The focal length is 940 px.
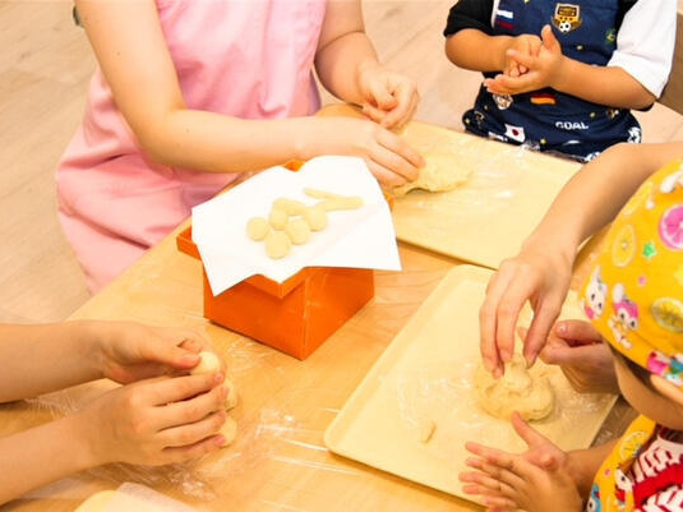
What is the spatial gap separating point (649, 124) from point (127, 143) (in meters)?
1.68

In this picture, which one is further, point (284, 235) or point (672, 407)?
point (284, 235)

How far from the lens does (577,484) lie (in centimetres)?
89

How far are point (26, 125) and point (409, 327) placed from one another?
1941 millimetres

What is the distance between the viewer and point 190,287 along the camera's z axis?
1150 mm

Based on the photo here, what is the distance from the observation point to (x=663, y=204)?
2.23ft

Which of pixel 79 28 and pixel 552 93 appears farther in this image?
pixel 79 28

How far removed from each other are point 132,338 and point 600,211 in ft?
1.91

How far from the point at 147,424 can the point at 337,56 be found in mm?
831

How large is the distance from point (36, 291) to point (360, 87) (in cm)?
114

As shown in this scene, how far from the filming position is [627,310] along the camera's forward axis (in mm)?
700

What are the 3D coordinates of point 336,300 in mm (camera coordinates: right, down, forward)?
(-6, 51, 1076)

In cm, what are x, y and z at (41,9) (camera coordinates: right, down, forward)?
(-101, -83, 318)

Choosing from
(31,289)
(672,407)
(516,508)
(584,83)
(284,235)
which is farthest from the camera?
(31,289)

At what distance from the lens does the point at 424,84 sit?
9.33ft

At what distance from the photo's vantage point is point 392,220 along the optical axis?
46.5 inches

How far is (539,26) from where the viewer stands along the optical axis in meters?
1.66

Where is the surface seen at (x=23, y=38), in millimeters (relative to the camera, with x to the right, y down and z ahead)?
(-1021, -697, 3034)

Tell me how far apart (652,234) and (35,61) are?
2.62 m

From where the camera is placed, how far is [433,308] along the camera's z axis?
1.11 metres

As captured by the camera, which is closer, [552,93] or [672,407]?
[672,407]

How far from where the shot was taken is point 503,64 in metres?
1.66

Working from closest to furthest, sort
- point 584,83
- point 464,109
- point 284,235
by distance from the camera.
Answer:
point 284,235 < point 584,83 < point 464,109
